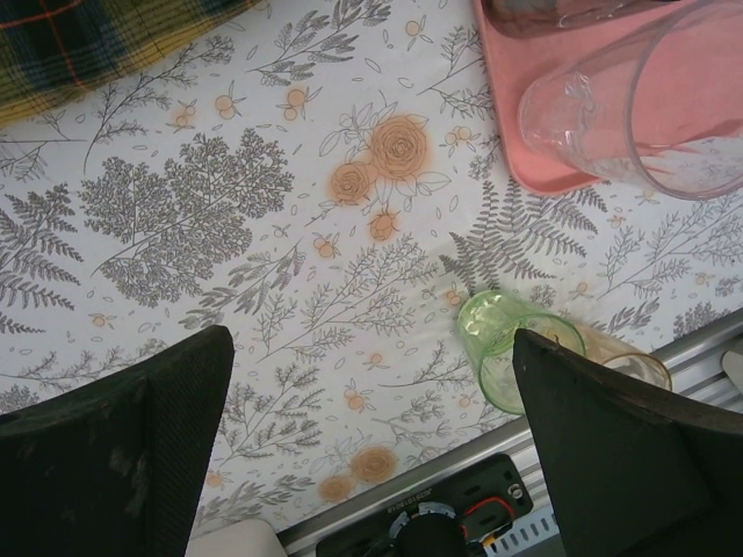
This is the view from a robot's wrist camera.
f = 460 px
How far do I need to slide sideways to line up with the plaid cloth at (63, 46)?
0.179 metres left
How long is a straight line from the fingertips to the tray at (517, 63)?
0.252 metres
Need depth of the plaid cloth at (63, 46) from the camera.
0.260 metres
